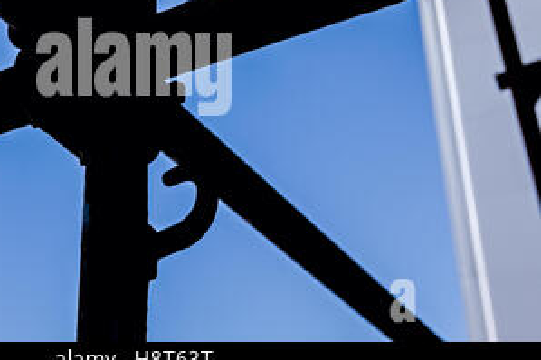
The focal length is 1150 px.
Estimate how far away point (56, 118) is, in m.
1.26
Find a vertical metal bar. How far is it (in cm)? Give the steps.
Location: (114, 248)
Opposite edges: (111, 342), (120, 143)
Apparent span = sqrt((120 - 111)**2 + (342 - 143)**2) = 199 px
Actual span ~ 21.8 cm
Distance = focal length * actual span / apparent span = 1150 * 21.8 / 199 = 126.0 cm
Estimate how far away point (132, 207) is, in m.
1.28
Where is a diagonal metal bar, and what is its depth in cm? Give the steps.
Location: (281, 223)
Opposite edges: (161, 118), (436, 339)
Apparent span = sqrt((436 - 161)**2 + (339 - 118)**2) = 353 px
Actual span ~ 46.3 cm
Distance = focal length * actual span / apparent span = 1150 * 46.3 / 353 = 150.8 cm
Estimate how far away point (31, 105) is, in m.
1.26
